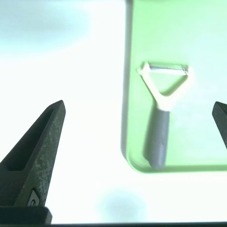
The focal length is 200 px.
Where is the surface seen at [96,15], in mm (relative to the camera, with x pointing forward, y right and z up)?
(247, -20, 118)

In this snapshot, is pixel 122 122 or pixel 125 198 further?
pixel 125 198

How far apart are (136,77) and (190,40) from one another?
0.272 feet

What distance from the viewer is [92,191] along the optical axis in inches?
12.12

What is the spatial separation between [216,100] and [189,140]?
0.225 ft

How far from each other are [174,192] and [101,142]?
0.143m

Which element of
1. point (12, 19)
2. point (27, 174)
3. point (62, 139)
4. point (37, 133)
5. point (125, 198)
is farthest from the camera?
point (125, 198)

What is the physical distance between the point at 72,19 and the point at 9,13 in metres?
0.072

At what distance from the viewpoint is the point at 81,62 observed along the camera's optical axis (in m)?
0.260

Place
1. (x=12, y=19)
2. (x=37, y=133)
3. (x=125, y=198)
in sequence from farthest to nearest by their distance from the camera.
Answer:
(x=125, y=198) → (x=12, y=19) → (x=37, y=133)

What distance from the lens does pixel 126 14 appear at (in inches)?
9.75

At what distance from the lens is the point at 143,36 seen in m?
0.252

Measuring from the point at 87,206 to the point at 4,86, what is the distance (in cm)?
20.9

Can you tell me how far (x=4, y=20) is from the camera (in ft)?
0.804

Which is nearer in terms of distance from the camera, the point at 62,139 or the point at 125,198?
the point at 62,139

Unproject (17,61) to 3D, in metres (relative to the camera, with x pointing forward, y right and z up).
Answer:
(0.257, -0.118, 0.065)

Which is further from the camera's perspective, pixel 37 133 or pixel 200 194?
pixel 200 194

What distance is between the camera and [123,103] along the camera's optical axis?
0.275 metres

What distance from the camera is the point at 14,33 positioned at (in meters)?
0.249

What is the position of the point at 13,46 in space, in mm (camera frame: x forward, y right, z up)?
(252, -121, 82)

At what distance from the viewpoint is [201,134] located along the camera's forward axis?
0.288m

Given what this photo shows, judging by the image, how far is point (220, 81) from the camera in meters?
0.270

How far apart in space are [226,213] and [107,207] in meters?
0.203
